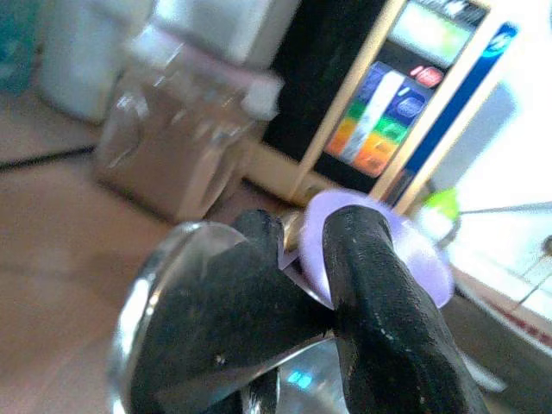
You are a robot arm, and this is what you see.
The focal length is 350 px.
Which one's nearer, the spot at (366, 55) or the spot at (514, 222)?
spot at (366, 55)

Guess how far the spot at (507, 131) is from the lens. Give it in cm. Just the number.
49.0

Compared with the spot at (425, 34), is the spot at (141, 399) farther from the camera?
no

